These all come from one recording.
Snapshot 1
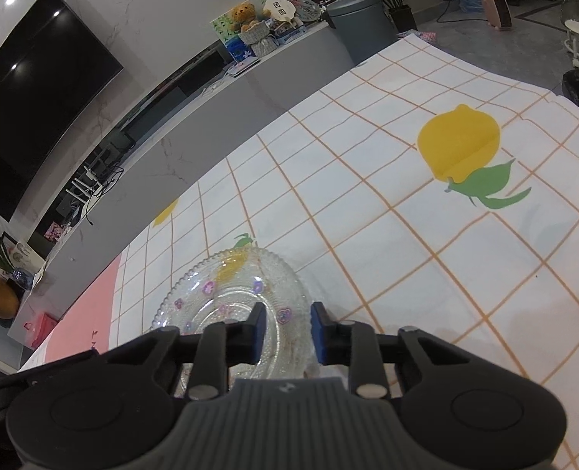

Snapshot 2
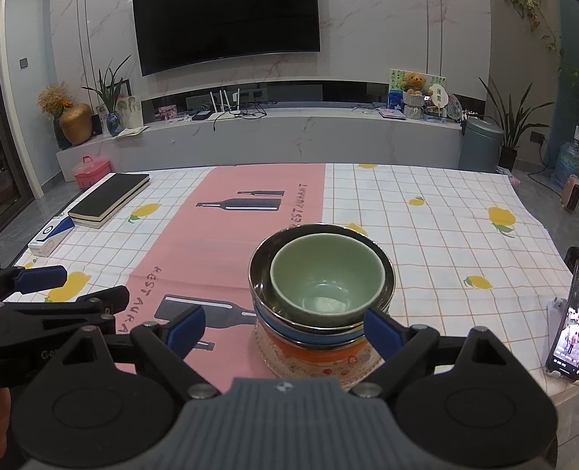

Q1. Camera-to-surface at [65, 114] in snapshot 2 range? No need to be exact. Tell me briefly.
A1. It's 154 cm away.

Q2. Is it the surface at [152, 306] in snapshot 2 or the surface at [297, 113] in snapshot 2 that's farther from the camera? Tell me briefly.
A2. The surface at [297, 113] in snapshot 2, by depth.

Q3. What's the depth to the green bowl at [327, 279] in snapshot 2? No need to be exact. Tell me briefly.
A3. Its depth is about 26 cm.

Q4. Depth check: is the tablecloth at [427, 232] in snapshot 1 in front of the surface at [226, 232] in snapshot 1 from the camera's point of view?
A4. yes

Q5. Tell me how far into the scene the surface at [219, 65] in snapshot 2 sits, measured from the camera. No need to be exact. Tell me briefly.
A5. Estimated at 154 cm.

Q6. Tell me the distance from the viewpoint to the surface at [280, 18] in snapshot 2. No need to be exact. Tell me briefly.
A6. Somewhere near 125 cm.

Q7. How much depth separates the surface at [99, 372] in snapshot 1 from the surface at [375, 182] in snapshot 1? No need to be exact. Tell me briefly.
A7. The surface at [375, 182] in snapshot 1 sits 15 cm further back.

